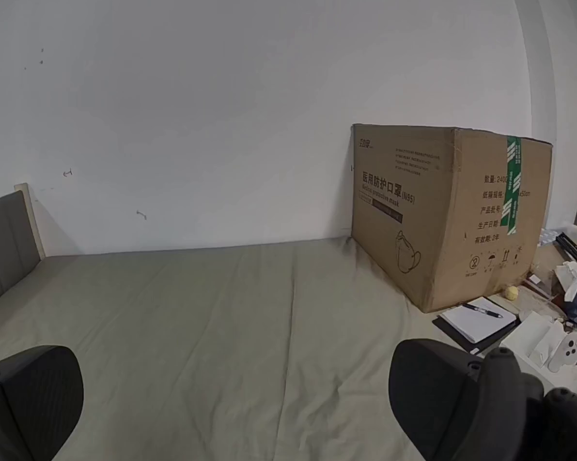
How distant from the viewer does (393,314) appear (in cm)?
72.2

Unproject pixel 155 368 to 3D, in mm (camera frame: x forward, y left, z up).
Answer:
(512, 278, -312)

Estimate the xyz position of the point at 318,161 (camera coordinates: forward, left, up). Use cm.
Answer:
(113.7, -12.9, 28.7)

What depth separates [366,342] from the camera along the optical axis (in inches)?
24.57

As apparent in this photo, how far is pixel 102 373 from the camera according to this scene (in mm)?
464

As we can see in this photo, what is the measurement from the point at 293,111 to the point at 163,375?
39.50 inches

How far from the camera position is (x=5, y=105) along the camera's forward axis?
0.715m

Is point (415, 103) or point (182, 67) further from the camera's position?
point (415, 103)

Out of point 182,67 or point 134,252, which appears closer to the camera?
point 182,67

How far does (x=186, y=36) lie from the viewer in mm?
849

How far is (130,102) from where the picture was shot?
0.890m

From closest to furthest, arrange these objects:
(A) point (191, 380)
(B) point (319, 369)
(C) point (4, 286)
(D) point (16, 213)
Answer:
1. (A) point (191, 380)
2. (B) point (319, 369)
3. (C) point (4, 286)
4. (D) point (16, 213)

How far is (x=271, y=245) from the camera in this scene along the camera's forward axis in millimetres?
1175

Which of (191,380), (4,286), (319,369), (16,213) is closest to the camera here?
(191,380)

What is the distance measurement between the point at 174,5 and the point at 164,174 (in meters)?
0.724

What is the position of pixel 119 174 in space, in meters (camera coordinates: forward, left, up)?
(0.981, 0.697, 0.234)

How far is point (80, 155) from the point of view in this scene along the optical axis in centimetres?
91.1

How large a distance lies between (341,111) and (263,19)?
0.499m

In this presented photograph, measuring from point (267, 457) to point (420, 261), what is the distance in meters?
0.631

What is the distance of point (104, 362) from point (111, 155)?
0.835m

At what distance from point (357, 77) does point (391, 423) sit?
3.838 ft

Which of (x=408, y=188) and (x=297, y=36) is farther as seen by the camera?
(x=297, y=36)

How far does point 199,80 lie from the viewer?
926 millimetres
